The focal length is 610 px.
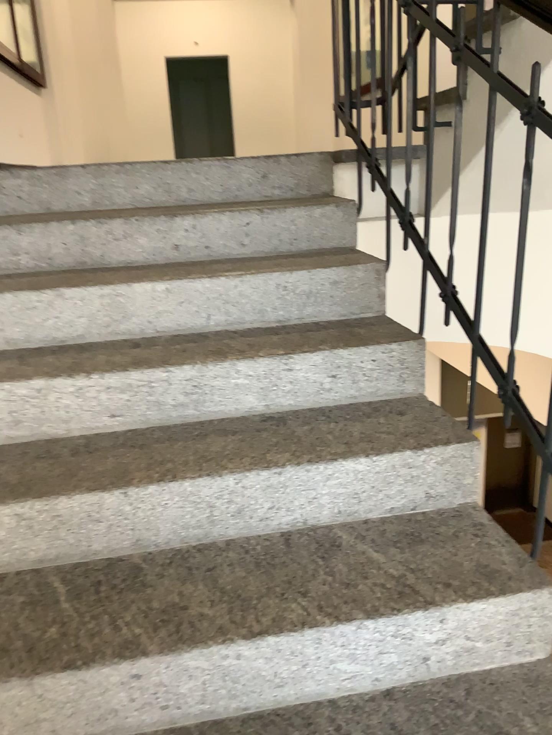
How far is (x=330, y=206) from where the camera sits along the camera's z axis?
2166 mm

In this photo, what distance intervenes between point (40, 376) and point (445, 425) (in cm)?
97

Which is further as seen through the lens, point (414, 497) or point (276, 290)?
point (276, 290)

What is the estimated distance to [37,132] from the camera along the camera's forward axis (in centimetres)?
482

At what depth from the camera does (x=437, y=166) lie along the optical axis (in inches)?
88.7

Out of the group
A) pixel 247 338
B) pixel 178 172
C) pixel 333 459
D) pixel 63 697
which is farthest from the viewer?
pixel 178 172

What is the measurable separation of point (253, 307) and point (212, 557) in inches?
30.6

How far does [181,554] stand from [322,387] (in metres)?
0.55

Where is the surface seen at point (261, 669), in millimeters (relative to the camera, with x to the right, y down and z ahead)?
(-23, 535, 1054)

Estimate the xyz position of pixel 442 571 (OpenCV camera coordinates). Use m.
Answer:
(0.32, 0.40, 1.15)

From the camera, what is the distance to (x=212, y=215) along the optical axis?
2025 millimetres

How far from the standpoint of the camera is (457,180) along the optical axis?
218cm

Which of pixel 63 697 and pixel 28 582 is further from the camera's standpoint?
pixel 28 582

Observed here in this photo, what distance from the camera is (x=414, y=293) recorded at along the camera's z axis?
8.03 feet

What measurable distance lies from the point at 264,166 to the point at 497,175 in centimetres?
85

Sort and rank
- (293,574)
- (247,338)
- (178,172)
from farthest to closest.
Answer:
(178,172) → (247,338) → (293,574)

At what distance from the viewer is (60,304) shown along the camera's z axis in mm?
1698

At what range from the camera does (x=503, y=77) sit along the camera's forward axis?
1290 millimetres

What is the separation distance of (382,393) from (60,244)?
3.62 feet

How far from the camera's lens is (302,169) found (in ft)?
7.70

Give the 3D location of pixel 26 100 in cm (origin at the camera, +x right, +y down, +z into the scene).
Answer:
(-187, -195, 459)

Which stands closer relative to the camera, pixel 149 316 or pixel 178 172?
pixel 149 316

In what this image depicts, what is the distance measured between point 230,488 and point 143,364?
413 mm
